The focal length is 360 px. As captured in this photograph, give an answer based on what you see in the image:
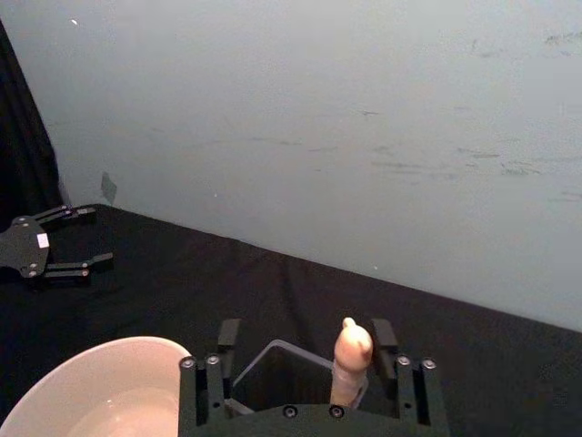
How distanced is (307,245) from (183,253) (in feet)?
0.676

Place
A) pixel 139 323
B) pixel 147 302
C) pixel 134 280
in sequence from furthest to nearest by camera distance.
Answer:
pixel 134 280 → pixel 147 302 → pixel 139 323

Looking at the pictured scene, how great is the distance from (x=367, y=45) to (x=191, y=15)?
26.6 centimetres

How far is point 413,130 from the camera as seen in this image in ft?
1.308

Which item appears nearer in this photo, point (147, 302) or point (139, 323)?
point (139, 323)

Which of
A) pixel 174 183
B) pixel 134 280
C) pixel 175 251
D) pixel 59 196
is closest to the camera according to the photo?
pixel 134 280

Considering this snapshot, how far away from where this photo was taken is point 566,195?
1.129ft

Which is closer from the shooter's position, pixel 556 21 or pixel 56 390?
pixel 56 390

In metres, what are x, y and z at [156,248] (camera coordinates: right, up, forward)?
(-0.227, -0.051, 0.614)

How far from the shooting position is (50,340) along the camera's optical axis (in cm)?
41.6

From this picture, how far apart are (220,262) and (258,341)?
185 millimetres

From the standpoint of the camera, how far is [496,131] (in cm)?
35.5

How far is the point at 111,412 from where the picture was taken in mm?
301

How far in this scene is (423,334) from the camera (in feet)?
1.269

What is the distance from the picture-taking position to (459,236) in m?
0.416

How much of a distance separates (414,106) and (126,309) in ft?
1.401

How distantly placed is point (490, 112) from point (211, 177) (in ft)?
1.364

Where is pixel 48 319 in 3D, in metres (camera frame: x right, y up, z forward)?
(-0.306, -0.128, 0.451)

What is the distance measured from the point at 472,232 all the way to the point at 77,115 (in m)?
0.777

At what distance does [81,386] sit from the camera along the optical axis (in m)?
0.291

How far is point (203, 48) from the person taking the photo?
509 millimetres

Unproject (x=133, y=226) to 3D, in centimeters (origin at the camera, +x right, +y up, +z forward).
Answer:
(-30.7, -1.5, 70.4)

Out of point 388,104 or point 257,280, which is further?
point 257,280
